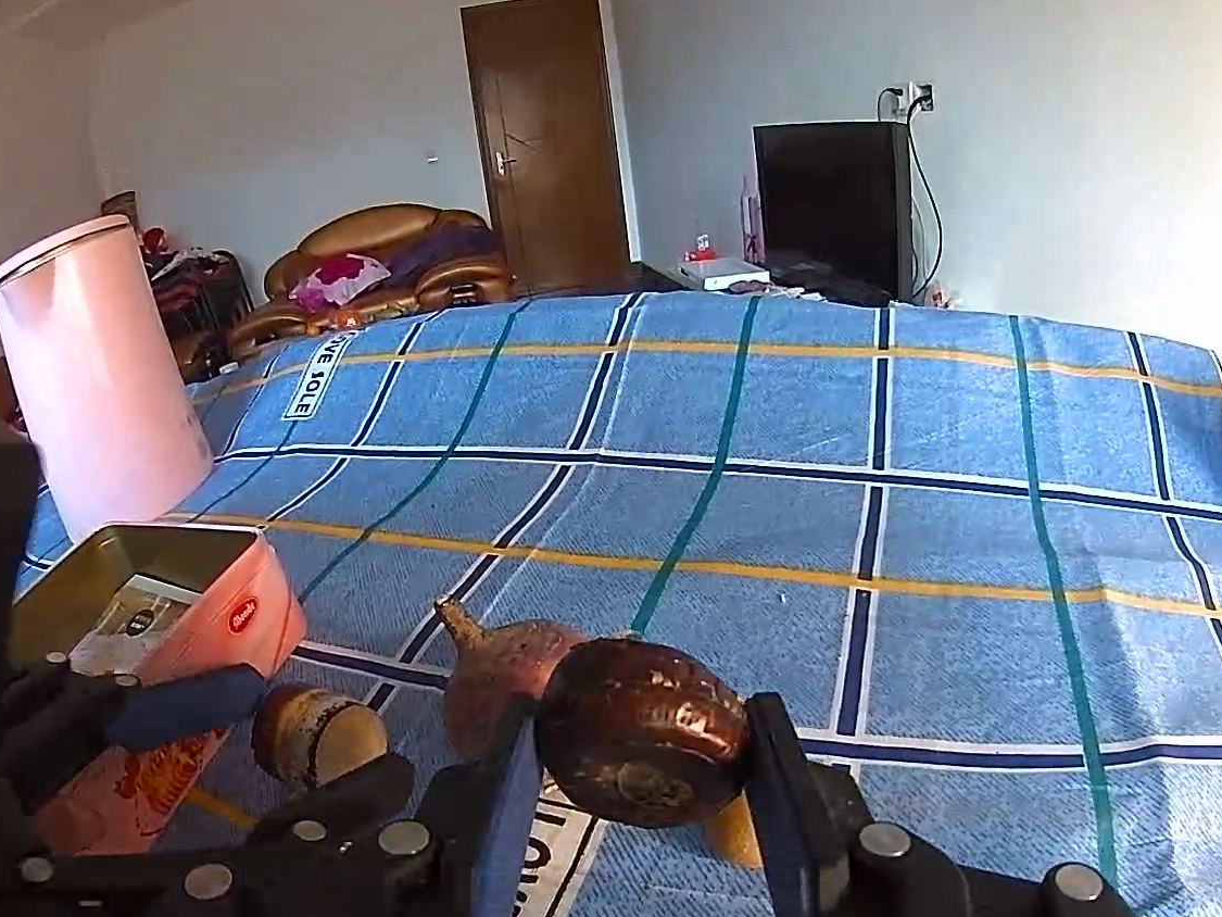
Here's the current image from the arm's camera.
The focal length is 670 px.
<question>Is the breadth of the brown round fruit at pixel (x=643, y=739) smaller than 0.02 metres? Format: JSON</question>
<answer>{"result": false}</answer>
